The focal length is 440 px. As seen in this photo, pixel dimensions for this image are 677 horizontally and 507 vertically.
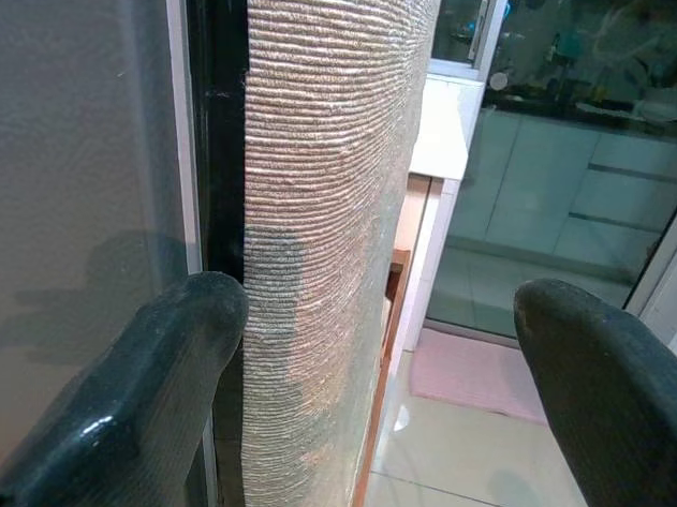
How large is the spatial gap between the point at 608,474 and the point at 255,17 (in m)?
0.099

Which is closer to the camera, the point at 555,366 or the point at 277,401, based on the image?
the point at 555,366

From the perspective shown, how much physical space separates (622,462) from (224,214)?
0.089m

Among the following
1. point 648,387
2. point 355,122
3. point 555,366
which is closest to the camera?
point 648,387

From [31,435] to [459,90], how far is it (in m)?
1.095

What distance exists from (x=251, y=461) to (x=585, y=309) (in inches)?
4.95

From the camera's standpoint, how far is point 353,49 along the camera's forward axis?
3.78 inches

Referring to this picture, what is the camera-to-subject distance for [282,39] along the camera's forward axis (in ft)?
0.285

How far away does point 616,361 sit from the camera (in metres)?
0.067

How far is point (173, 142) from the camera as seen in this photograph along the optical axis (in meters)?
0.099

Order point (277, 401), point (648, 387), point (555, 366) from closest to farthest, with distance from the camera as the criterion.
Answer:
point (648, 387) < point (555, 366) < point (277, 401)

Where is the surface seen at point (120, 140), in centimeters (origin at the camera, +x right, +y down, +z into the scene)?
(-5.0, -2.6, 10.0)

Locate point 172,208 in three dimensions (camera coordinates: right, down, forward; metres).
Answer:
(-0.040, -0.011, 0.106)

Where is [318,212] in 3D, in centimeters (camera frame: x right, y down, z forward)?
(-0.5, -1.0, 11.2)

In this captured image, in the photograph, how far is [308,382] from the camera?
0.462 ft

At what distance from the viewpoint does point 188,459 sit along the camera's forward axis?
0.075 meters

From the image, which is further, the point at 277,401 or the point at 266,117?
the point at 277,401

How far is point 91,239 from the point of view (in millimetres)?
117

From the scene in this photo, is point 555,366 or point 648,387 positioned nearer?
point 648,387

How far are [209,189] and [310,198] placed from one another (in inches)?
0.94

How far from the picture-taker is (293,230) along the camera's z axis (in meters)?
0.110

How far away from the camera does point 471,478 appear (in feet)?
3.323

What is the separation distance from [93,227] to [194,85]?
51 millimetres
